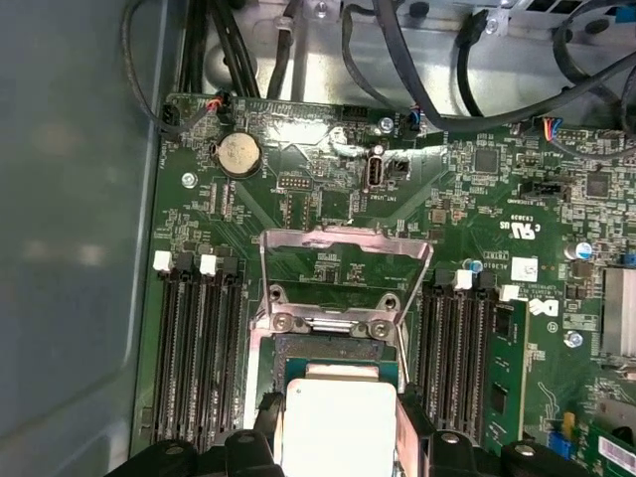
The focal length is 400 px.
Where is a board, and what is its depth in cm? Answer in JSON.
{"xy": [498, 199], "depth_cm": 19.7}
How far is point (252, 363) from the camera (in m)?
0.188
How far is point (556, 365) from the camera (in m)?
0.193
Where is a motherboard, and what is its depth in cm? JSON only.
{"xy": [451, 262], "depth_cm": 19.5}
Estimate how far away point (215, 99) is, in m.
0.174
